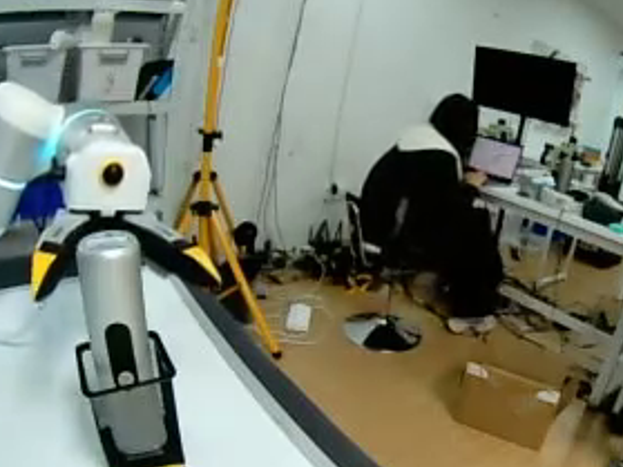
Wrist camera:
| camera range to the spot at pixel (92, 298) | 0.30 meters |
| the spot at pixel (418, 329) ↔ the probe at pixel (112, 305) distance | 2.12 meters |
| real distance the spot at pixel (177, 398) to the spot at pixel (356, 173) | 2.93 meters |
| the probe at pixel (112, 305) camera distance | 0.30 meters |
| depth order the spot at pixel (592, 383) vs the spot at pixel (177, 398) - farther | the spot at pixel (592, 383) |
